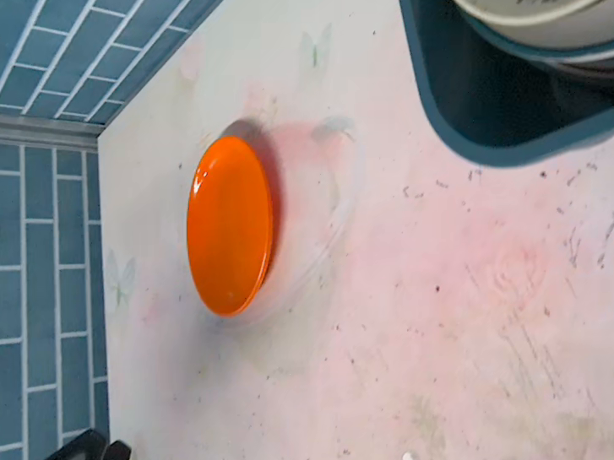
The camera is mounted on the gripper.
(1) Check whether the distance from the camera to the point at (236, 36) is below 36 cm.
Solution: no
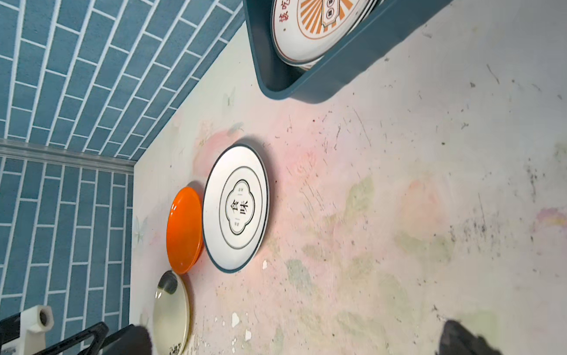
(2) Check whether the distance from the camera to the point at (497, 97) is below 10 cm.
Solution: no
